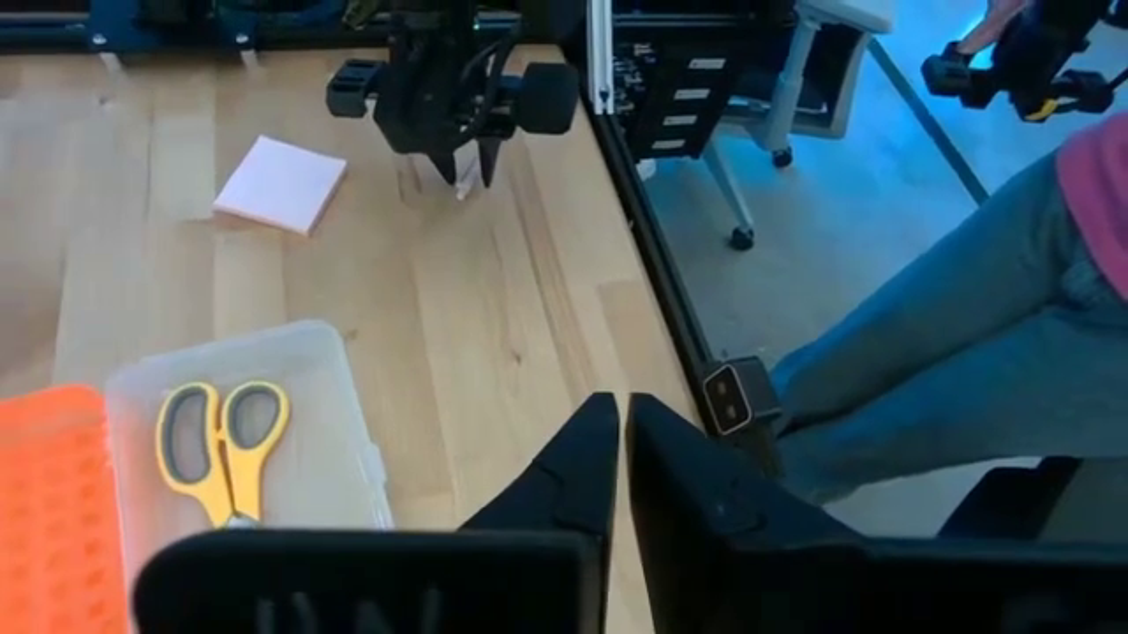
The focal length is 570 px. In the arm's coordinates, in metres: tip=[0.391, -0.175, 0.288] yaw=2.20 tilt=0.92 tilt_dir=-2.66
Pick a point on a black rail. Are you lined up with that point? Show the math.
Black rail: pixel (661, 265)
Where the gripper would land if lowered straight down: (500, 594)
Gap right in the picture ≈ 0.121 m
Gap up in the picture ≈ 0.258 m
Picture right, in the arm's axes = (cos(yaw), sin(yaw)) = (cos(2.20), sin(2.20)) = (-0.589, 0.808)
Picture up, in the arm's axes = (-sin(yaw), cos(yaw)) = (-0.808, -0.589)
Move = gap right × picture right + gap up × picture up = 0.121 × (-0.589, 0.808) + 0.258 × (-0.808, -0.589) = (-0.280, -0.054) m
New position = tip + move = (0.391, -0.175) + (-0.280, -0.054) = (0.111, -0.229) m
Length of the move = √((-0.280)² + (-0.054)²) = 0.285 m
Lined up (within 0.02 m)? 0.285 ≥ 0.02, so no
